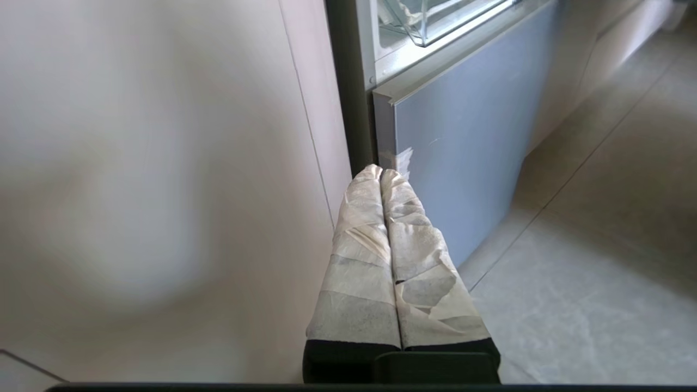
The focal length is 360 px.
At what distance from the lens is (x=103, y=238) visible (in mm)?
413

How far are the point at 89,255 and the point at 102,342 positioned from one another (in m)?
0.148

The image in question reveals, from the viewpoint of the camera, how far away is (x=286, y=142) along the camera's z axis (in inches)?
21.03

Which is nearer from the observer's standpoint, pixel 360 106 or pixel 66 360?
pixel 66 360

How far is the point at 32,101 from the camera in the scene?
0.314 meters

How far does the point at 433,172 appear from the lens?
0.727 meters

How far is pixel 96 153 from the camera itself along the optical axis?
0.367 meters

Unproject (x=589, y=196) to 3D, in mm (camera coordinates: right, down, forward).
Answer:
(936, -2, 1359)

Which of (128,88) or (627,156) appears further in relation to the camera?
(627,156)

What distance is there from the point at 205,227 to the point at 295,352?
0.500 meters

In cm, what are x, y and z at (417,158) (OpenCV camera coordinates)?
(13.2, -7.1, 65.5)

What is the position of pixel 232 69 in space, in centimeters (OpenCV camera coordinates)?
(-13.3, -15.0, 42.3)

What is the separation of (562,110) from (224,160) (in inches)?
59.07

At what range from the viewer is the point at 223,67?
41.4 cm

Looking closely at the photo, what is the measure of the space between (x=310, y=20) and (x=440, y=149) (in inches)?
13.98

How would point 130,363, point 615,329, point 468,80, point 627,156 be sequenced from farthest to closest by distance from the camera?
point 627,156
point 615,329
point 468,80
point 130,363

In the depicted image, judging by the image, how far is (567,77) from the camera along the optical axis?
132.6 cm

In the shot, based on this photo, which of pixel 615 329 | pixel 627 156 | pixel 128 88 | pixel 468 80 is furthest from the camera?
pixel 627 156

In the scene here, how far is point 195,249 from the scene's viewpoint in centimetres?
51.1

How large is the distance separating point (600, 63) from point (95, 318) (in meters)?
2.001

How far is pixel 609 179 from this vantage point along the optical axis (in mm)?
1405

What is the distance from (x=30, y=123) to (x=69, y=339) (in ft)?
0.916

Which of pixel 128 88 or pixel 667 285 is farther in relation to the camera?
pixel 667 285
